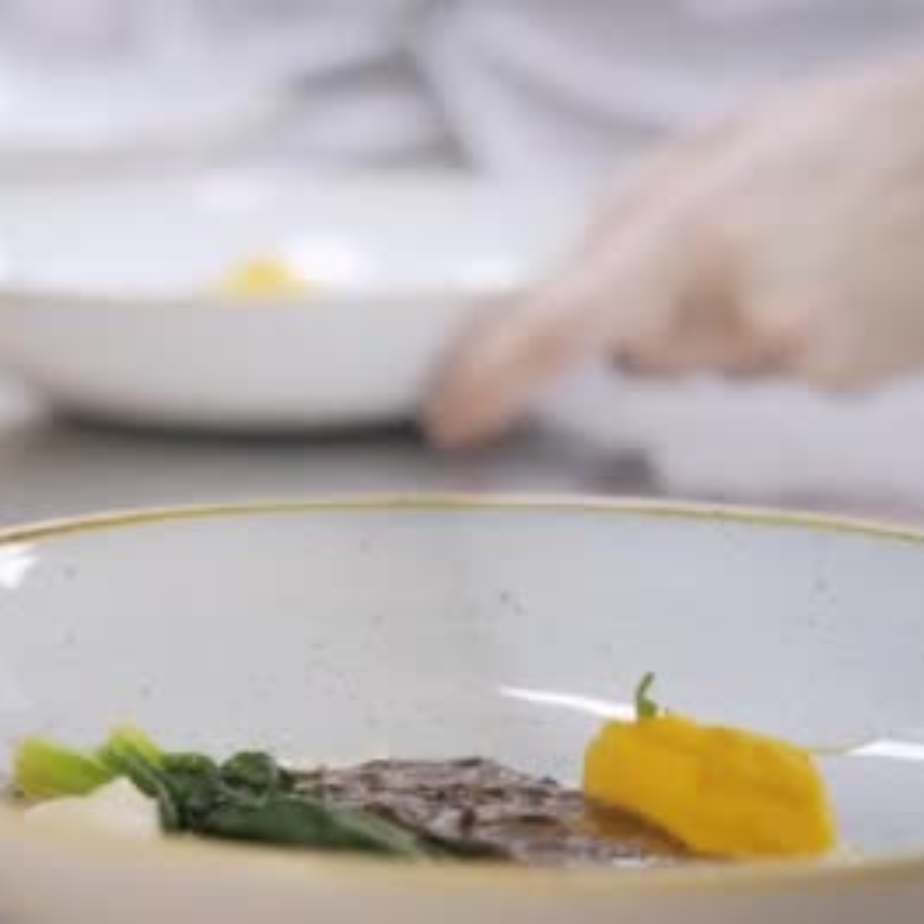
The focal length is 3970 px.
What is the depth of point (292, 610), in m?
0.79
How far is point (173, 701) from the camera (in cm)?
76.3
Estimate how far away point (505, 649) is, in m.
0.79
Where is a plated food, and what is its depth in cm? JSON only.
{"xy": [456, 796], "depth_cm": 67.9}
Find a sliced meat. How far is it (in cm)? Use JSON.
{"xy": [498, 810], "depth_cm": 67.3}
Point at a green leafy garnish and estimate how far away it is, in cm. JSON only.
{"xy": [218, 796], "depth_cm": 67.2}
